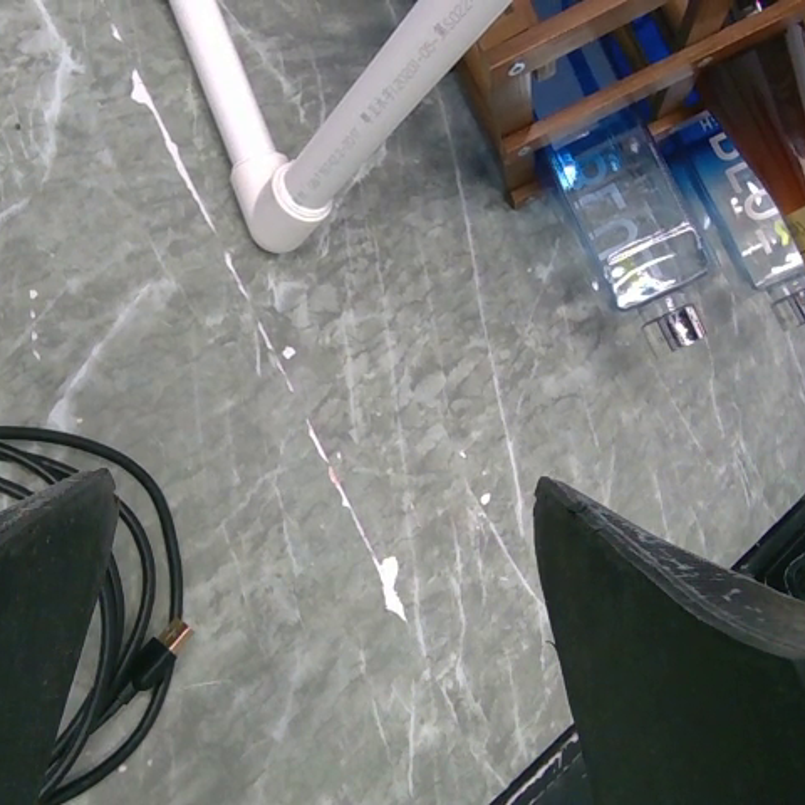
In the camera's view, which direction should the gripper travel to reach the wine bottle at (755, 84), left or right?
right
Stitching this image onto the left end of a panorama, would the wine rack at (524, 42) sit nearer the stitch line than the far edge?
yes
